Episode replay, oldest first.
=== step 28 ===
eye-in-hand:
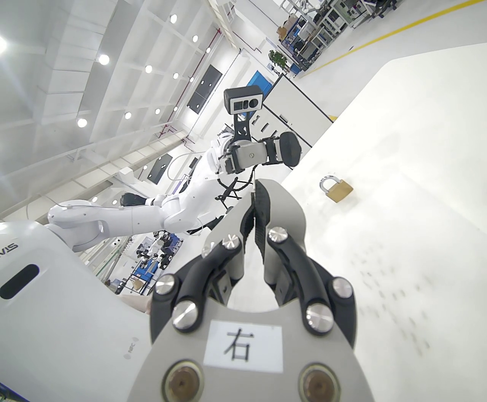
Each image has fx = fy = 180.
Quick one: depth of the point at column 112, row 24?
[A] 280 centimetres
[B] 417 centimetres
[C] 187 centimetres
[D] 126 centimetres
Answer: A
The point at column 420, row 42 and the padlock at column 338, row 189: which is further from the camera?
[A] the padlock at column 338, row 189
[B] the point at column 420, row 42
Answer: B
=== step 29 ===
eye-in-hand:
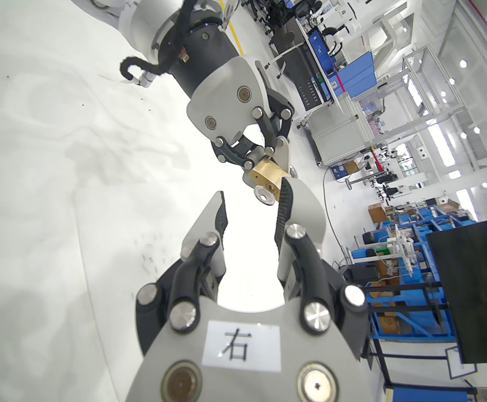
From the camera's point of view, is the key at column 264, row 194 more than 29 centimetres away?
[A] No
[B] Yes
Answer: A
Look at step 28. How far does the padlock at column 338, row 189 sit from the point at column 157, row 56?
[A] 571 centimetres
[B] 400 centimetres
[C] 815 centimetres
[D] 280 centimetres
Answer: A
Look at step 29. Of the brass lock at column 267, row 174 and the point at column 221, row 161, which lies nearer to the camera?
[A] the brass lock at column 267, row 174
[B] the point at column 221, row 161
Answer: A
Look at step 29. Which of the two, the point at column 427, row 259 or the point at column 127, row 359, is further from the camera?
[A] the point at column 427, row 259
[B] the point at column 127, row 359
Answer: A
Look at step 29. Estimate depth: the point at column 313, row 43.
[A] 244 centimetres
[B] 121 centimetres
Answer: A
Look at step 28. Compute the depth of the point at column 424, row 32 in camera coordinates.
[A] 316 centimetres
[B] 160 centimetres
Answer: B
